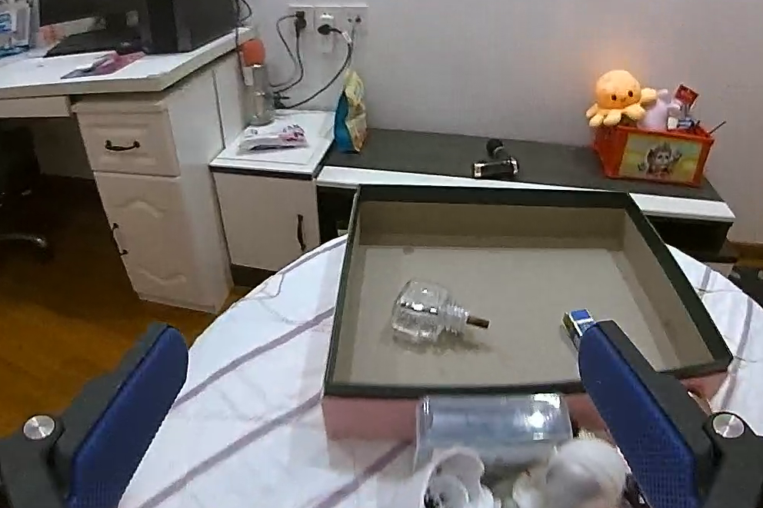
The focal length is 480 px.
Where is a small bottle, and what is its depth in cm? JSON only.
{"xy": [426, 312], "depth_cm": 35.1}
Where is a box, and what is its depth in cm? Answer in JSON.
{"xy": [657, 156], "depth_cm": 117.8}
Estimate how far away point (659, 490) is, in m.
0.062
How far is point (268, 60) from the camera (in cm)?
145.4
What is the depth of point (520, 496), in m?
0.216
